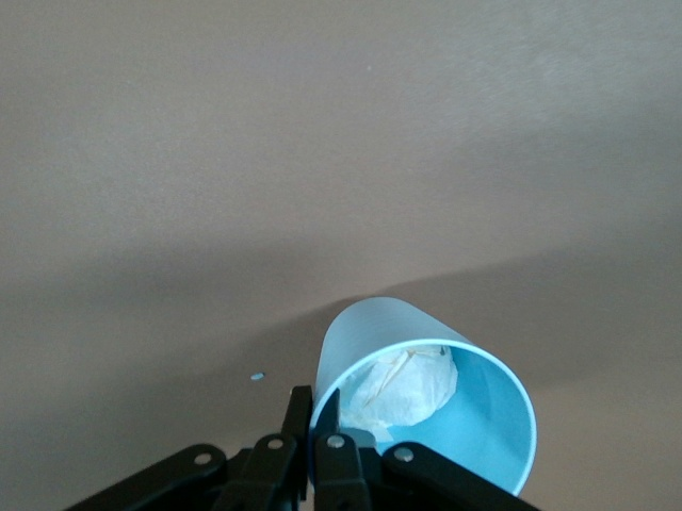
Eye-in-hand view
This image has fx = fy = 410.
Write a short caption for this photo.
Gripper holding a tissue-filled blue cup

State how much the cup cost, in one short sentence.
The photo can't show what the cup cost.

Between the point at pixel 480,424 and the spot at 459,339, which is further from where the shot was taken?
the point at pixel 480,424

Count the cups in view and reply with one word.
One

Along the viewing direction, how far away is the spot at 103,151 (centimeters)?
about 21.8 cm

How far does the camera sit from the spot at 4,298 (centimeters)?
about 23.6 cm

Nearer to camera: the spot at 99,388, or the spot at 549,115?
the spot at 549,115

